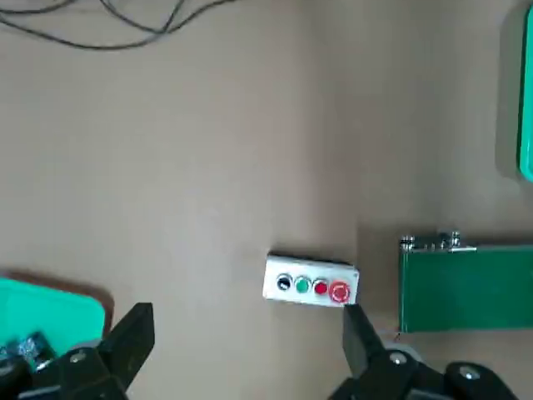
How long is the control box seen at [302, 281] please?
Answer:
I'd guess 0.169m.
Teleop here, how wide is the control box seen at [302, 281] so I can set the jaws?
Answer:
Roughly 0.078m.
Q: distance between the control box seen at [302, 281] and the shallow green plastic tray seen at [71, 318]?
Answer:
~0.485m
